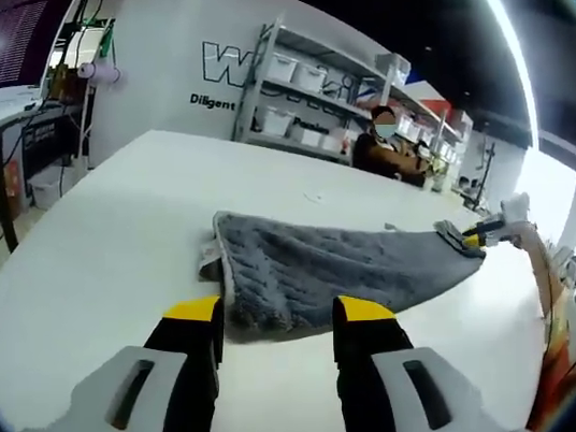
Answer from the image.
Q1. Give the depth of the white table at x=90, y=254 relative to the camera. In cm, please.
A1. 15.6 centimeters

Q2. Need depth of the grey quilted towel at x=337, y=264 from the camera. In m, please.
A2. 0.245 meters

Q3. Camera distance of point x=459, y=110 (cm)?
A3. 380.7 centimeters

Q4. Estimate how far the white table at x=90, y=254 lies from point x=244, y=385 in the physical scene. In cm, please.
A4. 18.1 centimeters

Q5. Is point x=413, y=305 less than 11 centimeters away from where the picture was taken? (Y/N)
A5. N

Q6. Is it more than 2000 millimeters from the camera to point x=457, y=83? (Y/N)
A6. Y

